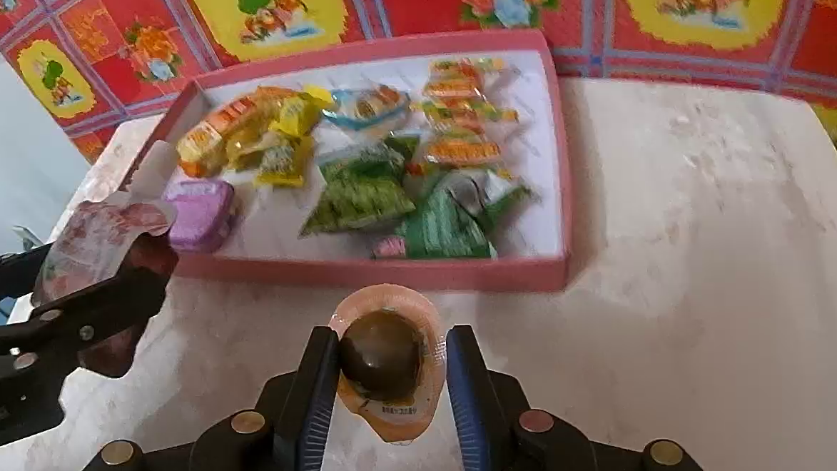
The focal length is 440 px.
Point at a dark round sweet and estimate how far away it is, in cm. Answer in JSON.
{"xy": [379, 350], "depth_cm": 11.4}
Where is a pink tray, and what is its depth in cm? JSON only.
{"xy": [522, 273], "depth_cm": 17.3}
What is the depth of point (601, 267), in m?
0.186
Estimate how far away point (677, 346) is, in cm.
15.4
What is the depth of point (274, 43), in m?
0.301
